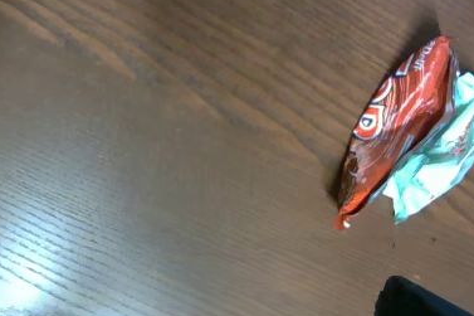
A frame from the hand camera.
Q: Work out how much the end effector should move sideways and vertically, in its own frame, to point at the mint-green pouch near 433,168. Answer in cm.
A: 18.8 to the right, then 6.9 down
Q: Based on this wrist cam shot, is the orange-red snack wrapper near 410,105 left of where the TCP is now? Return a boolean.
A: false
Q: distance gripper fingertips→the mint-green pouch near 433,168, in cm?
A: 28.0
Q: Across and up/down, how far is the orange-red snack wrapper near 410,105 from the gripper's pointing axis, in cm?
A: 17.6 to the right, then 3.0 down
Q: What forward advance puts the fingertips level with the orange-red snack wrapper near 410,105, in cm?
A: 22.5
